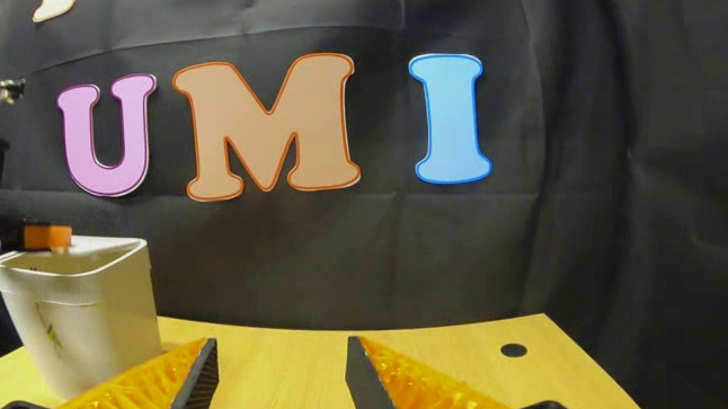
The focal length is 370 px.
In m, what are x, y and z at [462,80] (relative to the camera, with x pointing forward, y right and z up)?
(0.709, 0.213, 0.283)

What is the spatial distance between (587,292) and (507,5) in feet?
2.558

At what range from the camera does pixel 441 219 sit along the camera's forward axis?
0.754m

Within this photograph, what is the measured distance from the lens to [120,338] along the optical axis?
0.373m

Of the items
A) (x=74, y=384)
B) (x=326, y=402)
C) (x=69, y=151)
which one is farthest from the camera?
(x=69, y=151)

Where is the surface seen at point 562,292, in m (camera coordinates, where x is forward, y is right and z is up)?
(0.792, 0.499, -0.231)

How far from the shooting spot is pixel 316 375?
570 mm

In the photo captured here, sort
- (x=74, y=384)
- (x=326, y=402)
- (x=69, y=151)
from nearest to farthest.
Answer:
(x=74, y=384)
(x=326, y=402)
(x=69, y=151)

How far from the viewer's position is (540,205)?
2.462 feet

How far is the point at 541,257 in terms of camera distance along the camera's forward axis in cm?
77.2

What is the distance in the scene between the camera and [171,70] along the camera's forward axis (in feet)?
2.188

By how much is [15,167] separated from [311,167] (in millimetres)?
795

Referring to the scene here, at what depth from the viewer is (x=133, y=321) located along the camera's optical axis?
1.358ft

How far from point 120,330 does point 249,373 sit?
26.8 cm

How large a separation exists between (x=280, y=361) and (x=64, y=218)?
643 mm

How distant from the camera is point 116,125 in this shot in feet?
2.214

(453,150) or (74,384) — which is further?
(453,150)

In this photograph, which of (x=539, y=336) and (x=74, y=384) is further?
(x=539, y=336)

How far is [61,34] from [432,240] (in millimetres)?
1065

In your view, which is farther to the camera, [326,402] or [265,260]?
[265,260]

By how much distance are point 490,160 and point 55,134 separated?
99.1cm

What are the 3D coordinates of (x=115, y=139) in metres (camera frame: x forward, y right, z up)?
(0.679, -0.542, 0.173)

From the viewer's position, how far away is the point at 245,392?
49.8 centimetres
